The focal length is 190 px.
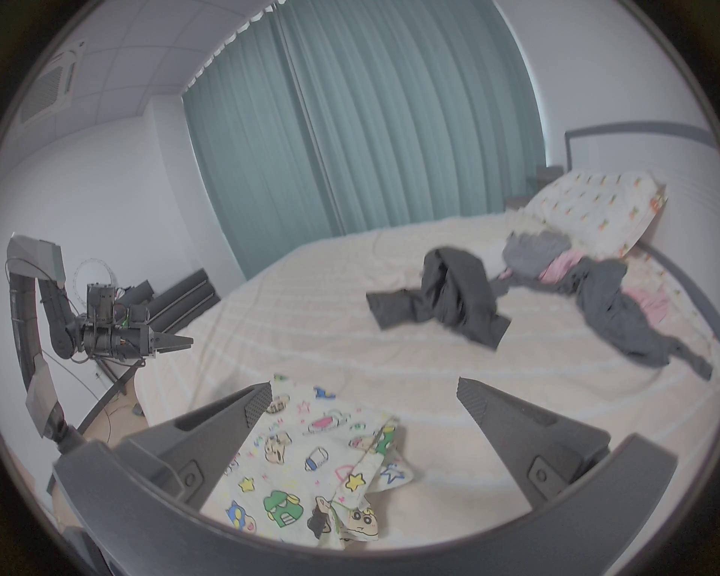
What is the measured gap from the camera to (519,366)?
233mm

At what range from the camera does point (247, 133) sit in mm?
1399

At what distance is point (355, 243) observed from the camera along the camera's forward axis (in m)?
1.126

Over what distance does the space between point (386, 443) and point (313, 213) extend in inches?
70.69

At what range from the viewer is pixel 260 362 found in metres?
0.416

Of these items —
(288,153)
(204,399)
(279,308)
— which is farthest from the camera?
(288,153)

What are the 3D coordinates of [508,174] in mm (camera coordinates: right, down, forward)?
(1096, -844, 1083)

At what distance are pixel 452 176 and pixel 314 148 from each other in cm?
111.1

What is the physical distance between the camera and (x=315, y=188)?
5.102ft

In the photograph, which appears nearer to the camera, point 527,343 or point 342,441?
point 342,441

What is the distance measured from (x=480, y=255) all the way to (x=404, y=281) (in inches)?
8.84

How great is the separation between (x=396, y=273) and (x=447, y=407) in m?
0.438

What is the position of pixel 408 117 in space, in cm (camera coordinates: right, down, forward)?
(33.5, -119.1, 105.4)

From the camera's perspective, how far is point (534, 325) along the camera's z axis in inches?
11.12

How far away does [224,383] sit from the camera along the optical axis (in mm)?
364

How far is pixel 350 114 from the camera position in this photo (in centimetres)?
114.1

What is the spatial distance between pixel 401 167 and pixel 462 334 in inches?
53.52

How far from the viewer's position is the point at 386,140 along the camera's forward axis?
46.84 inches

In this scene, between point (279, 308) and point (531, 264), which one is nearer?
point (531, 264)

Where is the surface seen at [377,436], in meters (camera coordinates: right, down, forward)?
(0.021, 0.177, 0.198)

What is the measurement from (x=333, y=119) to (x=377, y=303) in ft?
5.053

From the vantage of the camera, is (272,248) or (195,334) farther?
(272,248)

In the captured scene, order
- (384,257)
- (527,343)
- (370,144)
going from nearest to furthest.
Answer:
(527,343), (384,257), (370,144)
